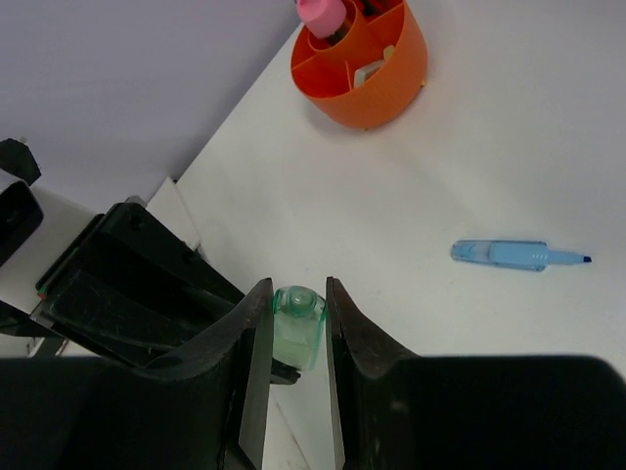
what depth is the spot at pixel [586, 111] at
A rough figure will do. Close to 14 inches.
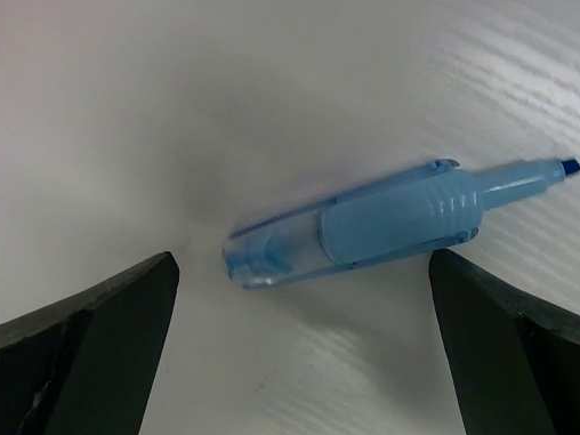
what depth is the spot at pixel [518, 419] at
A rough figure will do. Close to 3 inches.
